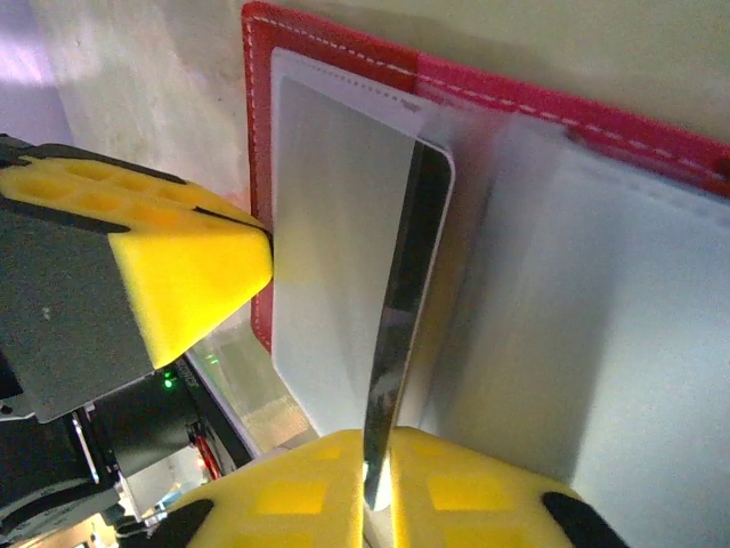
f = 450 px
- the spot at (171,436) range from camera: 12.6 in
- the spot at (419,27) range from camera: 2.9 in
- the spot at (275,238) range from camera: 4.7 in
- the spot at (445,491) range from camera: 2.8 in
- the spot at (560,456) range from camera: 2.8 in
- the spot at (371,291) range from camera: 3.6 in
